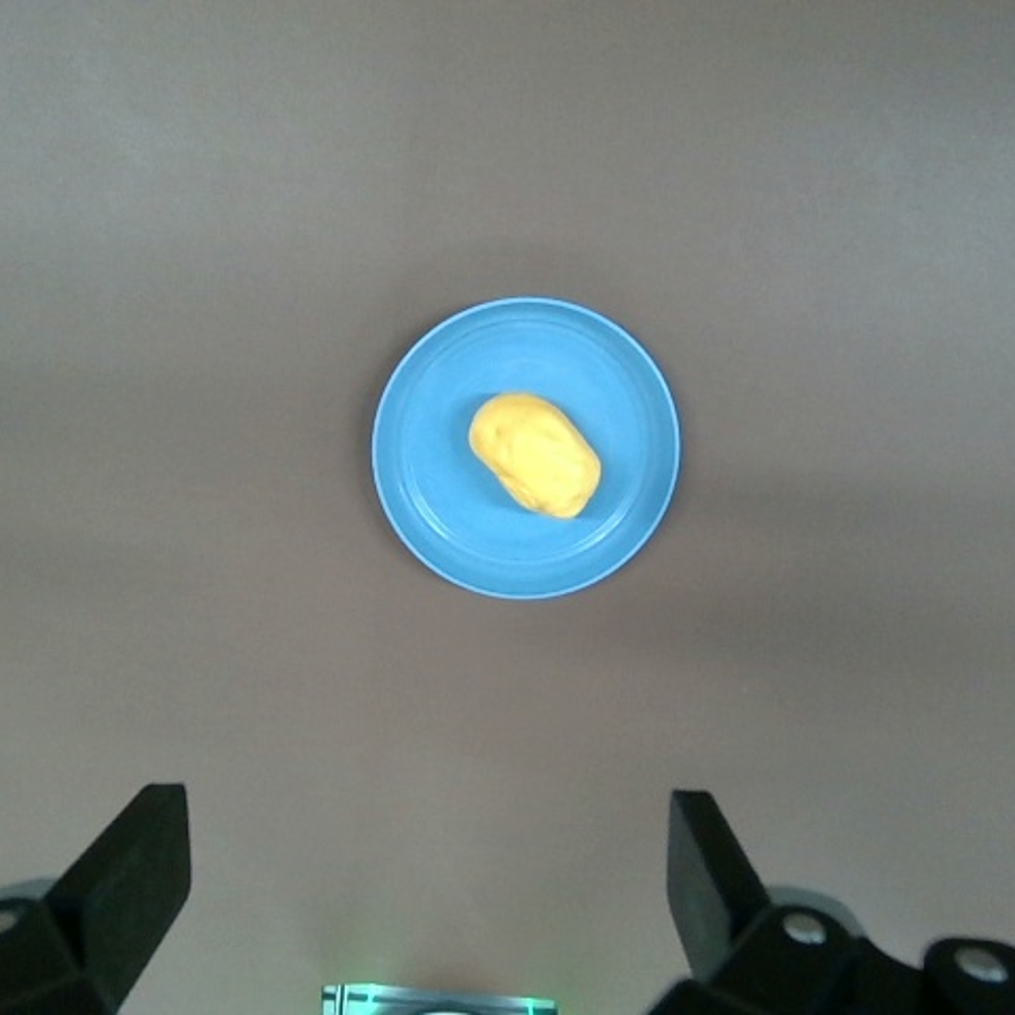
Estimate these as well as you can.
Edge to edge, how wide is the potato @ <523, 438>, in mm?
56 mm.

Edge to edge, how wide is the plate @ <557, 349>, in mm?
199 mm.

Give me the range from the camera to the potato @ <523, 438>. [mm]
498 mm.

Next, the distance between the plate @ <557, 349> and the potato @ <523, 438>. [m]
0.070 m.

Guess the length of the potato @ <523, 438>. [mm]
88 mm.

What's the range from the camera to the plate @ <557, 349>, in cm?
52.7 cm.

